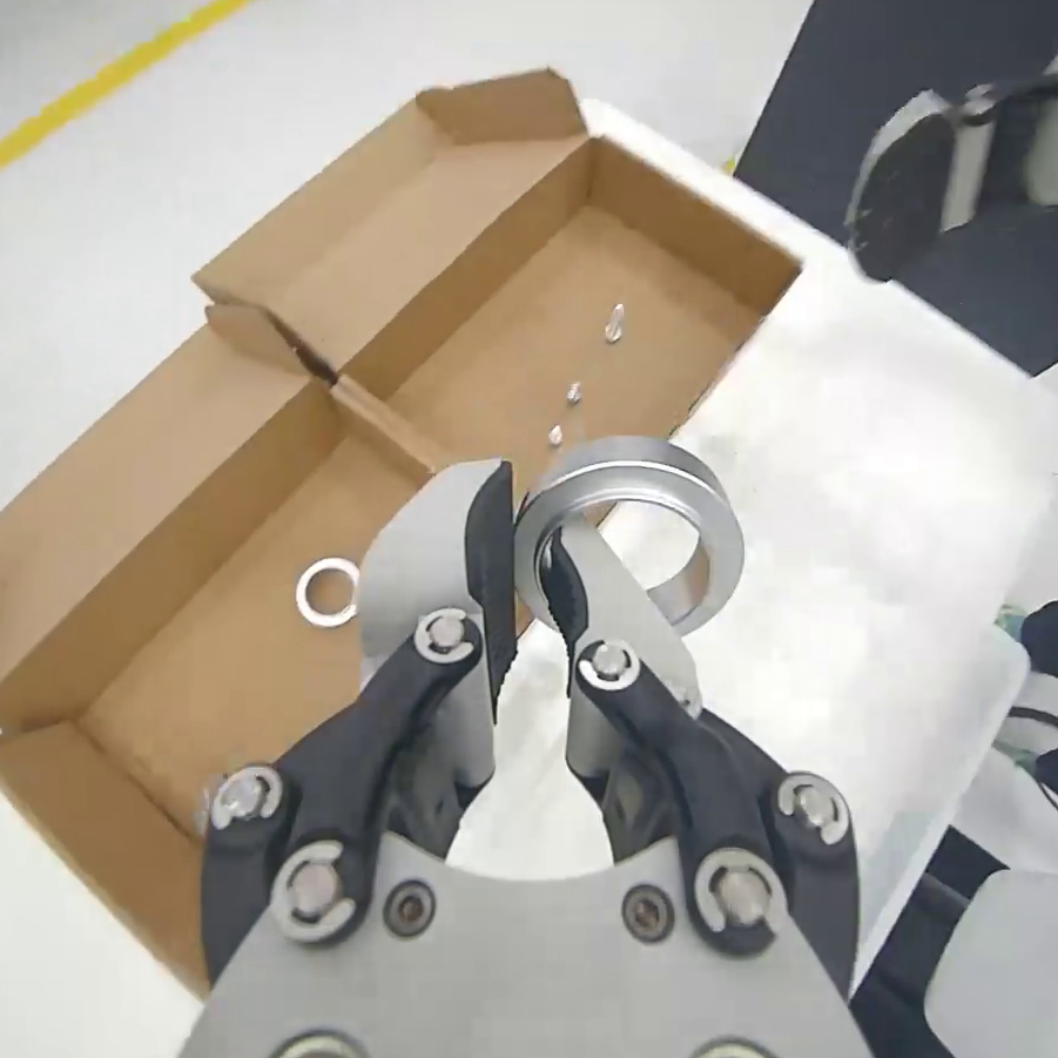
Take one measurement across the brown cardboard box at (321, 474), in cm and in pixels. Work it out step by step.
Actual span: about 65.1 cm
Endpoints: (30, 819), (603, 141)
Apparent span = sqrt((603 - 30)^2 + (819 - 141)^2) = 888 px
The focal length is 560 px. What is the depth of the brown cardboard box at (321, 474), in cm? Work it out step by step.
Depth = focal length * actual span / apparent span = 560 * 65.1 / 888 = 41.1 cm
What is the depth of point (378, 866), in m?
0.063
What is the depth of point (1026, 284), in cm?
97.1
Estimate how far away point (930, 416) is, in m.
0.486
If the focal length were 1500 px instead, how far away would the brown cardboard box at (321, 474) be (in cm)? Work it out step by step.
Depth = focal length * actual span / apparent span = 1500 * 65.1 / 888 = 110.0 cm
